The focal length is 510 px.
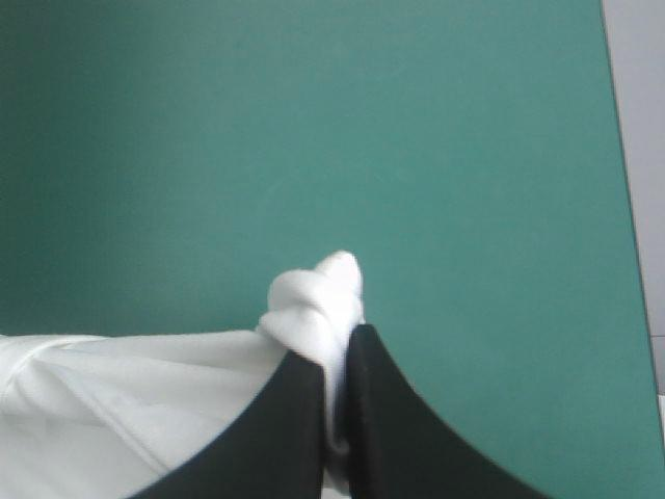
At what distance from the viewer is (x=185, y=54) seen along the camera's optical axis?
375 millimetres

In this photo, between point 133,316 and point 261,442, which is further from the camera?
point 133,316

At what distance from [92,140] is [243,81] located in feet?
0.367

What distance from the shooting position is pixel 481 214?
0.383 meters

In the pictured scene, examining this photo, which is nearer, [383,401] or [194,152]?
[383,401]

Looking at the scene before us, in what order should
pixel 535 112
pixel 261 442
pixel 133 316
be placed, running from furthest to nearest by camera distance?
pixel 535 112, pixel 133 316, pixel 261 442

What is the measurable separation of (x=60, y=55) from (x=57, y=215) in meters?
0.115

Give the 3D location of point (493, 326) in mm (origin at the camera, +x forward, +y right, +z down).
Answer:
(366, 115, 72)

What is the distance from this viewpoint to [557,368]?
36.6cm

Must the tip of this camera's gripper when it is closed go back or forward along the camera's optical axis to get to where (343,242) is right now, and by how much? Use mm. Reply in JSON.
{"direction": "forward", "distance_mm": 240}

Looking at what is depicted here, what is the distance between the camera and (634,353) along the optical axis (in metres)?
0.377

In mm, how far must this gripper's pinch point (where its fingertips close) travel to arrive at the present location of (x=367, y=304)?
235

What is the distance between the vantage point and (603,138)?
1.358 feet

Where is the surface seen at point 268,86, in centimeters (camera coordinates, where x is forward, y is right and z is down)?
(37.9, -4.6, -10.2)

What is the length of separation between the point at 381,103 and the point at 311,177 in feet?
0.267

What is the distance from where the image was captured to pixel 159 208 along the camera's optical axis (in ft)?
1.142

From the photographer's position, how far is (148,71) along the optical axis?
14.50 inches

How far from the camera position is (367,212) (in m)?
0.370

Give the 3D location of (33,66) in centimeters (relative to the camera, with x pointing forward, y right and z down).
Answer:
(35.6, -20.5, -11.0)

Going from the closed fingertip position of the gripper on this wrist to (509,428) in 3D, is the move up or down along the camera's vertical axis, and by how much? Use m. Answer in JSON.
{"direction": "down", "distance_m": 0.106}

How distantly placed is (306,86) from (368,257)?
136 mm

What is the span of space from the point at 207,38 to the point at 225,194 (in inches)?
4.72

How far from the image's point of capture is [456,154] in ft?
1.282

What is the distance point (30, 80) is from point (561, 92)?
1.301 feet

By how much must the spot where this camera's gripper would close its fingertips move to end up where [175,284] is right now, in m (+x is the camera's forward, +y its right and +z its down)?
(0.217, -0.104, 0.007)

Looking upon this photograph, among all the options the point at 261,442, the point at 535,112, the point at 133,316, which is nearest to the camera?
the point at 261,442

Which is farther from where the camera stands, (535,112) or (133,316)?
(535,112)
